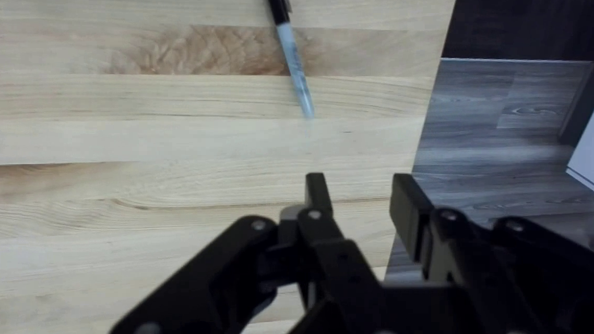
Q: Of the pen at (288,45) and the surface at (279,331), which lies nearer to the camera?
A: the pen at (288,45)
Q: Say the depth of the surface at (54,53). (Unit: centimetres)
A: approx. 30.4 cm
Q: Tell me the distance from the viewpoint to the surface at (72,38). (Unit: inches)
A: approx. 11.8 in
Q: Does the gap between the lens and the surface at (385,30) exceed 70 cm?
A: no
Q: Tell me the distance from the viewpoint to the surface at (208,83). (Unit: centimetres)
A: approx. 33.7 cm
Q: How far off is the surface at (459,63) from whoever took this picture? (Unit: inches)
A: approx. 52.0 in
